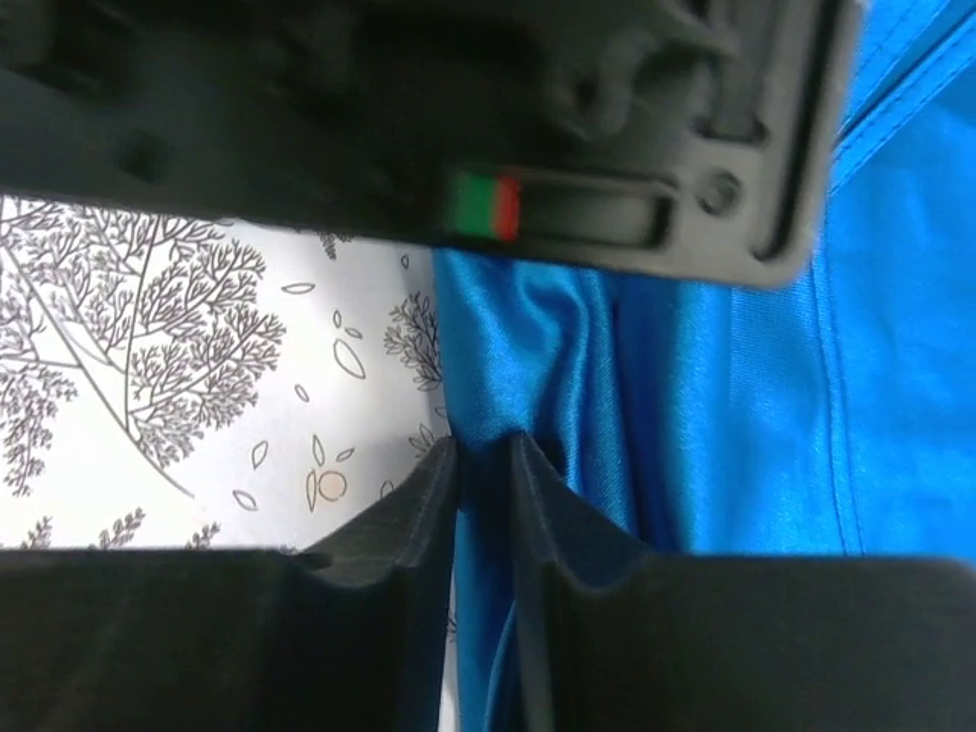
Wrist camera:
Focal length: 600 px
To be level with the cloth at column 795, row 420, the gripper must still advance 1.4 centimetres.
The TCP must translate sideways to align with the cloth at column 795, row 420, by 8.5 centimetres to the right.
